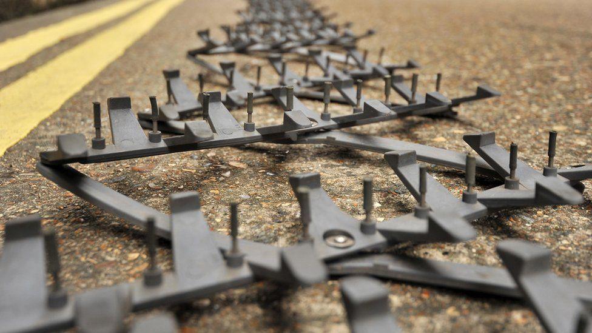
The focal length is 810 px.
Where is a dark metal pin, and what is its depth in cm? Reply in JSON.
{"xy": [54, 270], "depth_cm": 46.2}
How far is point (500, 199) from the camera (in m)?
0.596
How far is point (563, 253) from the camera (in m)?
0.590
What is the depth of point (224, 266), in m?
0.504
